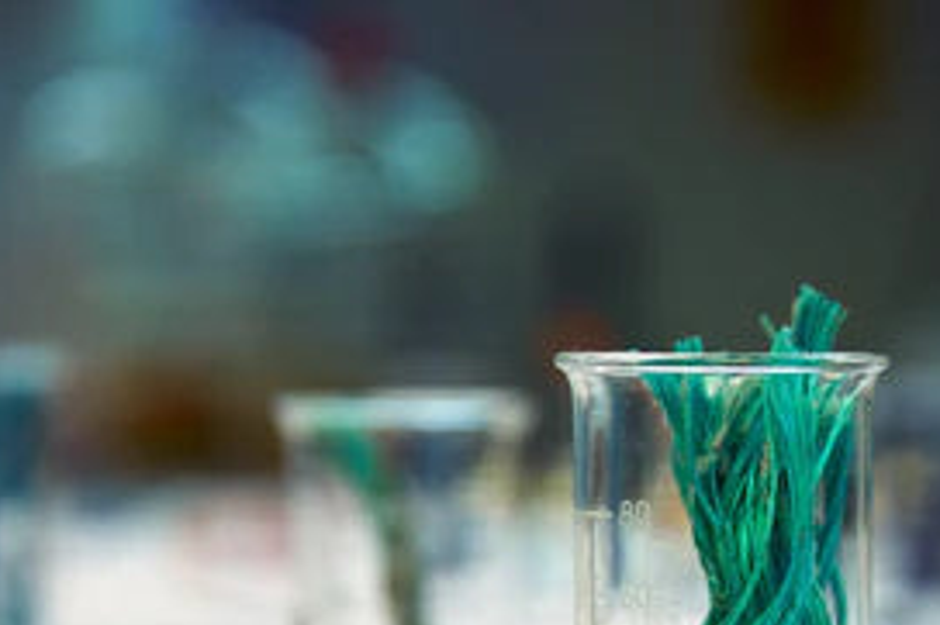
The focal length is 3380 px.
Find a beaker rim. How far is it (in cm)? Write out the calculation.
Location: (720, 364)
Endpoints: (558, 364), (889, 360)
Span in pixels = sqrt((889 - 558)^2 + (364 - 360)^2) = 331 px
Real span ≈ 5.4 cm
Depth = focal length * real span / span in pixels = 3380 * 5.4 / 331 = 55.1 cm
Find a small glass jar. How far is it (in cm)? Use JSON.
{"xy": [724, 599], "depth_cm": 53.8}
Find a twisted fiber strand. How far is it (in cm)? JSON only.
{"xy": [751, 599], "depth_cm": 53.6}
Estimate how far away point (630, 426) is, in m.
0.565
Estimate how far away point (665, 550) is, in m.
0.543
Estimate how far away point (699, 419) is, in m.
0.540
